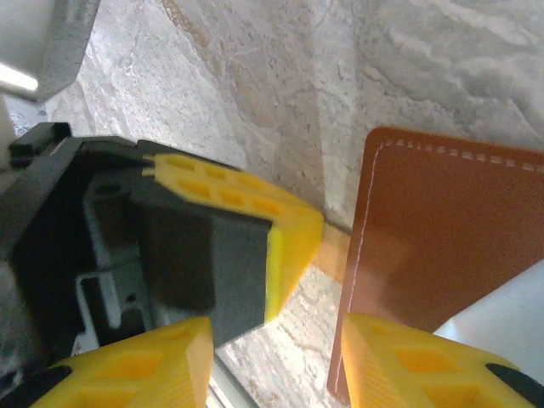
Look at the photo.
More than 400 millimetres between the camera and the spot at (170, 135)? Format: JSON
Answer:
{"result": false}
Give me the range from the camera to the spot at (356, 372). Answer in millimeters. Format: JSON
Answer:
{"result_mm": 79}
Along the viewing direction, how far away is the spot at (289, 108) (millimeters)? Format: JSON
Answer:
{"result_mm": 127}
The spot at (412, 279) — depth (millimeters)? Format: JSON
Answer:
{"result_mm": 97}
